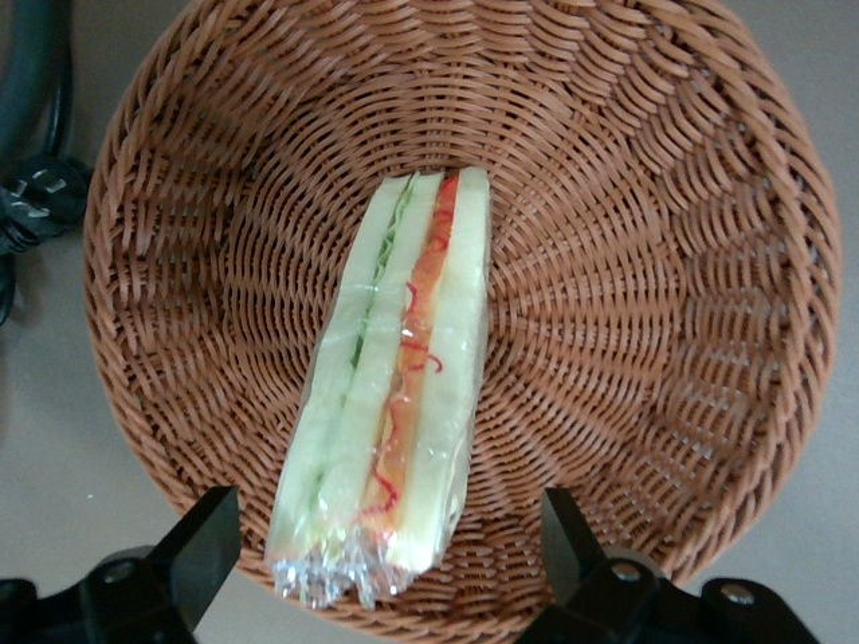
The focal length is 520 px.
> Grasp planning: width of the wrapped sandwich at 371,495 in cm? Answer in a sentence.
The wrapped sandwich at 371,495 is roughly 5.4 cm across.
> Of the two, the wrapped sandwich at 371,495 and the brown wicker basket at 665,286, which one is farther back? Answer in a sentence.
Comparing the brown wicker basket at 665,286 and the wrapped sandwich at 371,495, the more distant object is the brown wicker basket.
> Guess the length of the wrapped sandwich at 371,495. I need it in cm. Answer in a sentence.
At full length, the wrapped sandwich at 371,495 measures close to 15.3 cm.
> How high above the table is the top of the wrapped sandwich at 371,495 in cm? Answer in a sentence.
The top of the wrapped sandwich at 371,495 is 13.0 cm above the table.
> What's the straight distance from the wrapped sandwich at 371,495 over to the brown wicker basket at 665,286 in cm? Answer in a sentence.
The wrapped sandwich at 371,495 and the brown wicker basket at 665,286 are 15.3 cm apart.
